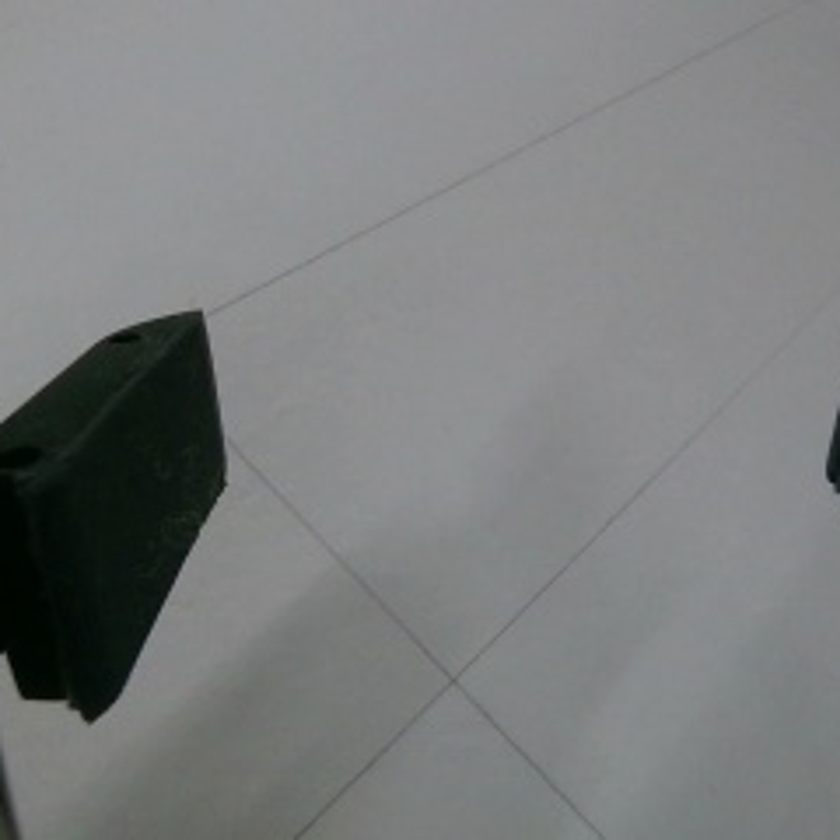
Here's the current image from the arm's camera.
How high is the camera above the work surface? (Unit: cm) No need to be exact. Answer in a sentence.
The camera is 13 cm above the work surface.
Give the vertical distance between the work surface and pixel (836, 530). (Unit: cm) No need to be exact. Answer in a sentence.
Pixel (836, 530) is 0 cm above the work surface.
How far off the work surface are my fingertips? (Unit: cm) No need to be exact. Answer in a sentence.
To bring its tips level with the work surface, the hand must descend 5 cm.
